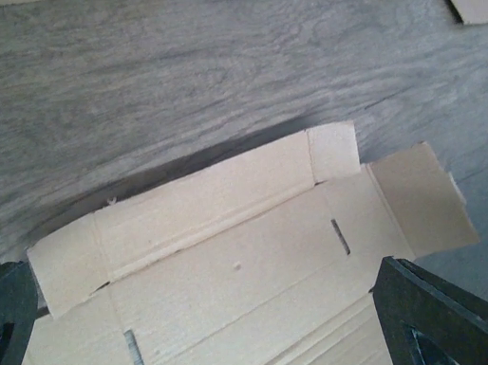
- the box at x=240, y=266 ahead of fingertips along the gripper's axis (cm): 13
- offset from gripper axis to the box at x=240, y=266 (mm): right 26, then down 116
